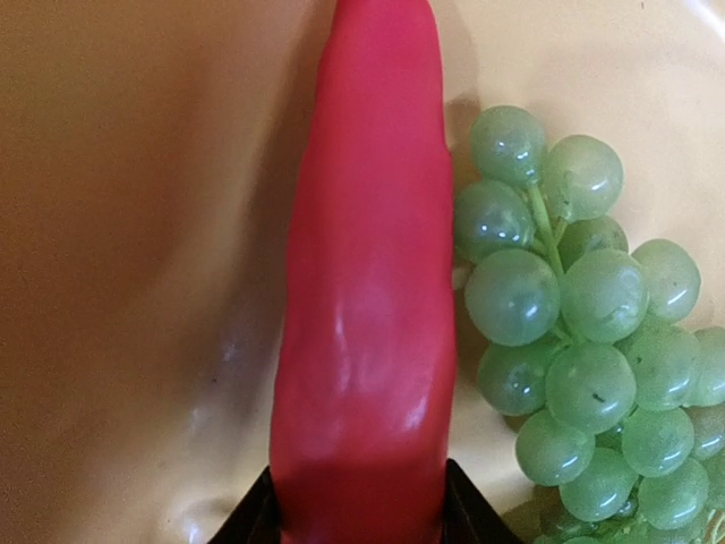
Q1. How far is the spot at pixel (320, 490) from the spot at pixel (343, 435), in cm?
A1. 1.3 centimetres

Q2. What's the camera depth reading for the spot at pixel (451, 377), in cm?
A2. 6.8 centimetres

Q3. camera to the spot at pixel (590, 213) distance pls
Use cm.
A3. 7.0 centimetres

